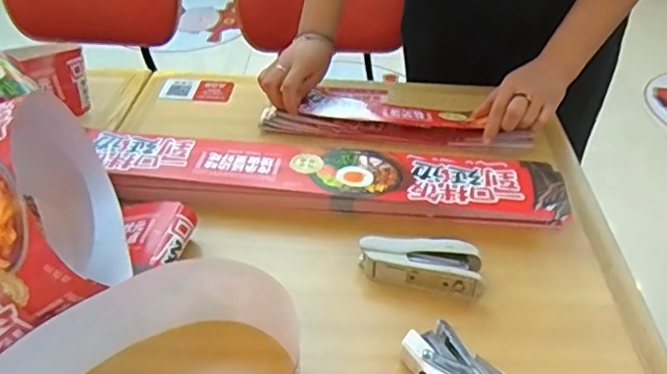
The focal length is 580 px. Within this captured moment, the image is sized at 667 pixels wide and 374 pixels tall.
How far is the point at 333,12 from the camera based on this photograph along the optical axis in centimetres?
81.8

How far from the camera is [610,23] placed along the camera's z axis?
29.41 inches

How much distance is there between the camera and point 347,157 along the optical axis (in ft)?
2.200

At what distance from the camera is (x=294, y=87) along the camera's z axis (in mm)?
735

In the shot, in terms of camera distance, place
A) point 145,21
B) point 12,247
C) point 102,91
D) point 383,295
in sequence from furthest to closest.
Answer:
1. point 145,21
2. point 102,91
3. point 383,295
4. point 12,247

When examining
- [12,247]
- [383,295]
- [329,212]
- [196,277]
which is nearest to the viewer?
[12,247]

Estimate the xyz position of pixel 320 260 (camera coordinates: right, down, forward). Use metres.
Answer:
(-0.014, 0.078, 0.618)

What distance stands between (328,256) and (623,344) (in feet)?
0.952

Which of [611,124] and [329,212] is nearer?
[329,212]

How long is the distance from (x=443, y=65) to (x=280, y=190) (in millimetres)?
477

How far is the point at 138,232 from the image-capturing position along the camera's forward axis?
56.7 centimetres

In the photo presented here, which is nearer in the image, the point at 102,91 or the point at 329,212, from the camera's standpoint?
the point at 329,212

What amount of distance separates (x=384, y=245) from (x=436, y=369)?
0.138 metres

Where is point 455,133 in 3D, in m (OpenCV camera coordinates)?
(0.157, -0.069, 0.750)

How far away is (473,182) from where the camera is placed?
0.640m

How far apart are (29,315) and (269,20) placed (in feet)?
3.139

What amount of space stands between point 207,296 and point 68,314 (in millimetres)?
108

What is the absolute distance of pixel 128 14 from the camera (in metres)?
1.454

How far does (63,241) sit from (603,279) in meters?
0.589

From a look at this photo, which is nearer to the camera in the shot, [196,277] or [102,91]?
[196,277]

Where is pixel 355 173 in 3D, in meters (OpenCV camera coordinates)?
(0.024, -0.015, 0.648)

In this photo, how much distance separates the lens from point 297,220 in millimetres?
627

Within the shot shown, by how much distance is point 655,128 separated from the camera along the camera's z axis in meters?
2.207
